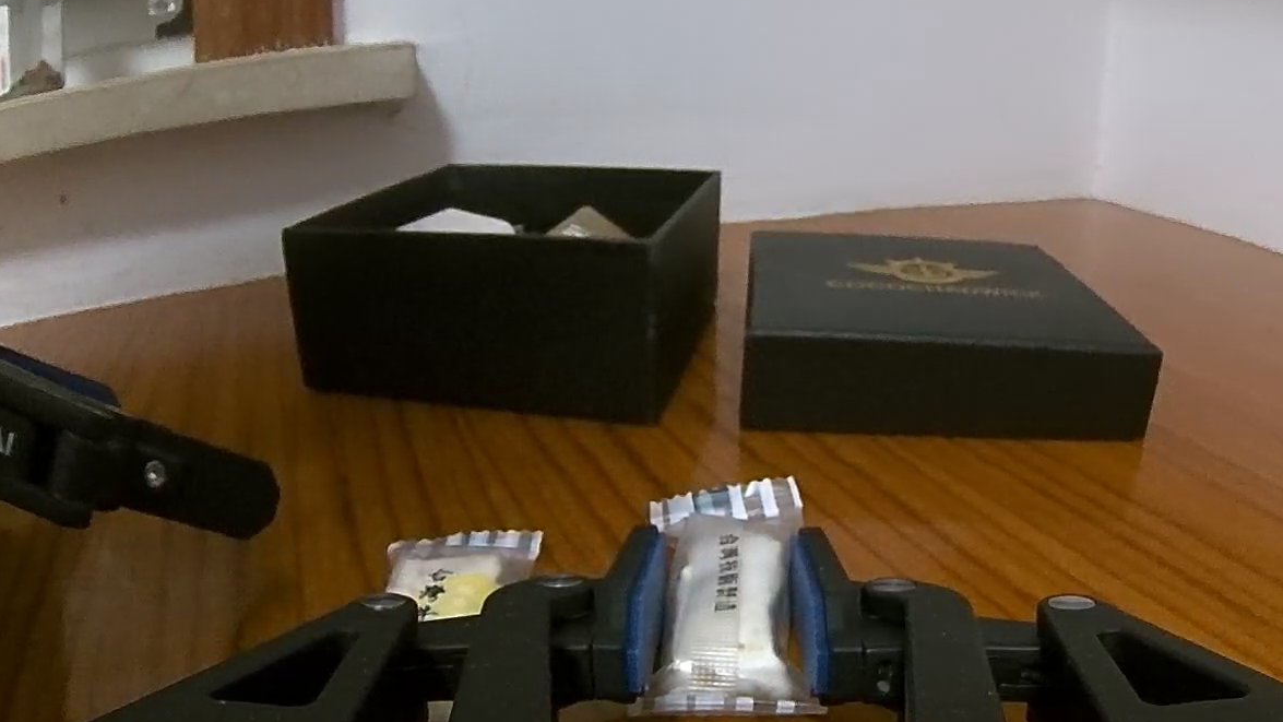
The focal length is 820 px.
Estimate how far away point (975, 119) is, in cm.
57.4
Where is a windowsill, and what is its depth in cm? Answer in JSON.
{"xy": [378, 71], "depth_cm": 34.2}
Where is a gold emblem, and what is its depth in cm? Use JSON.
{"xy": [924, 273], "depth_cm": 28.9}
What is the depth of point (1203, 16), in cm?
53.2
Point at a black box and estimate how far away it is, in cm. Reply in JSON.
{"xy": [864, 332], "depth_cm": 23.3}
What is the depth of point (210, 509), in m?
0.143
